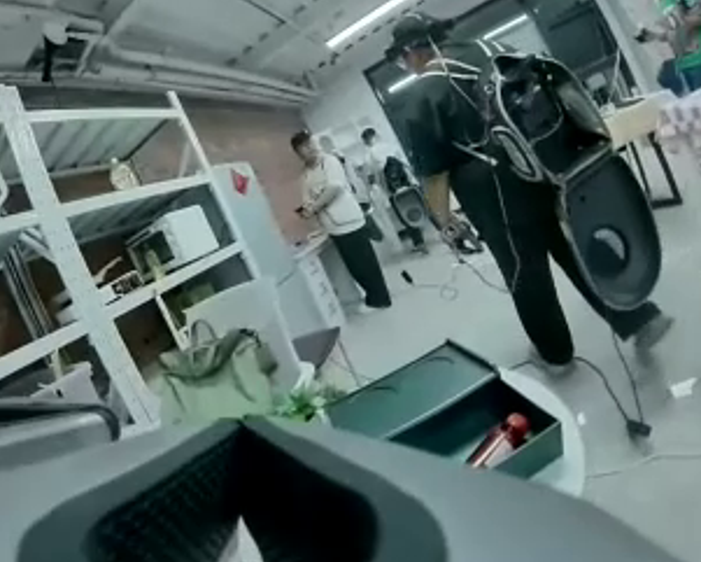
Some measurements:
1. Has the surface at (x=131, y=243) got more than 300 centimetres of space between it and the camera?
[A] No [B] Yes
A
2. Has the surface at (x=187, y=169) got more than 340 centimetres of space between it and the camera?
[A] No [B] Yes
A
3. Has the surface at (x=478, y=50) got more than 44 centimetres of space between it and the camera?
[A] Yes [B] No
A
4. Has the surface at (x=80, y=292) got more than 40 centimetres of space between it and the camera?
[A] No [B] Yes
B
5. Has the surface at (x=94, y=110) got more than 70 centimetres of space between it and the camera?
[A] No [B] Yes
B
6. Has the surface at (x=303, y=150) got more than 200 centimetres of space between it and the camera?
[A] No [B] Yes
B
